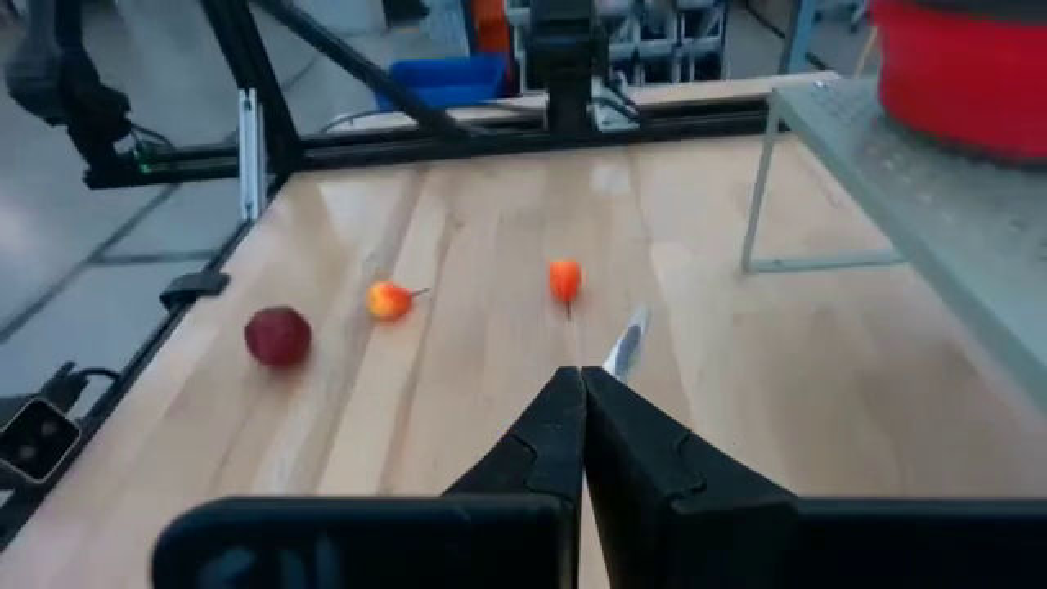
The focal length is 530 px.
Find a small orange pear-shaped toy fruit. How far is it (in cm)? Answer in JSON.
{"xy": [390, 300], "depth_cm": 43.0}
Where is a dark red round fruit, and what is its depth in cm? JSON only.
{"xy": [278, 332], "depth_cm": 38.5}
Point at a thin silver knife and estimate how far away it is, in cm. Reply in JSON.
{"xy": [633, 334], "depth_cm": 39.8}
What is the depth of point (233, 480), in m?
0.34
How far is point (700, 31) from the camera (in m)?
2.08
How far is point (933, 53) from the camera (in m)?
0.23
